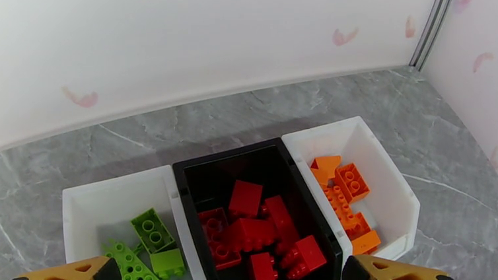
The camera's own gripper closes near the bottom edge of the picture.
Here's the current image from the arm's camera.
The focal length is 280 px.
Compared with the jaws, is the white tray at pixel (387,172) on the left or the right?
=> Right.
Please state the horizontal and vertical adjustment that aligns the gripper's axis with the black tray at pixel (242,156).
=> Right 0.8 centimetres, down 6.4 centimetres.
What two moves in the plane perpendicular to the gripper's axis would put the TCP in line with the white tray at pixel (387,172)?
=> Right 18.3 centimetres, down 8.6 centimetres.
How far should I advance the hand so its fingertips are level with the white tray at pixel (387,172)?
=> 18.0 centimetres.
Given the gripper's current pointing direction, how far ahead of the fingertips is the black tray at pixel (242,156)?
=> 18.8 centimetres.
